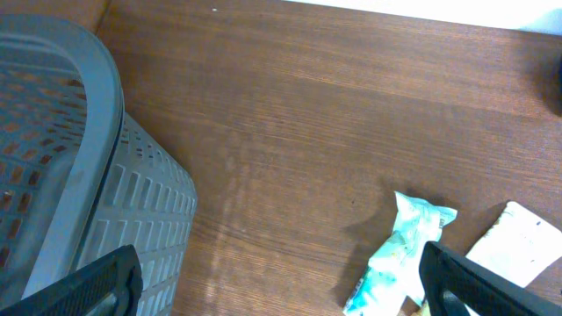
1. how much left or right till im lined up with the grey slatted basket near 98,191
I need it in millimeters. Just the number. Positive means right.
-99
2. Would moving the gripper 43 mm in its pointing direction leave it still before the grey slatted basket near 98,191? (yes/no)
yes
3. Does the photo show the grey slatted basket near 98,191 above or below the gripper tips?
above
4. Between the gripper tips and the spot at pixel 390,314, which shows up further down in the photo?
the spot at pixel 390,314
